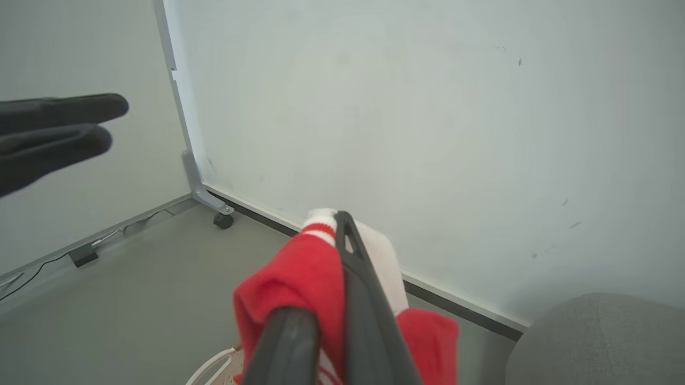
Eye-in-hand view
Distance from camera: which is greater, the surface at [608, 29] or the surface at [132, 244]?
Answer: The surface at [132, 244].
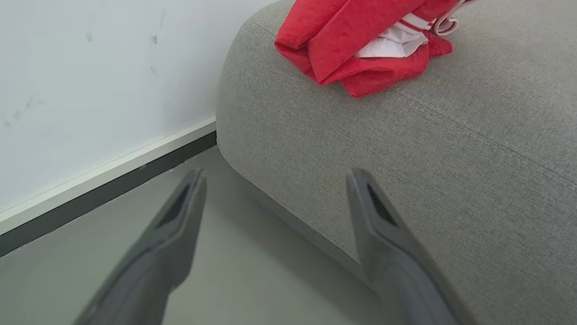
Distance from camera: which is greater, the surface at [101, 162] or the surface at [474, 78]?
Answer: The surface at [101, 162].
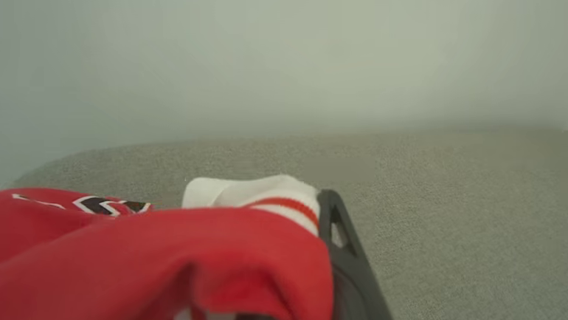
Distance from camera: which is greater, the surface at [115, 153] or the surface at [33, 58]?
Answer: The surface at [33, 58].
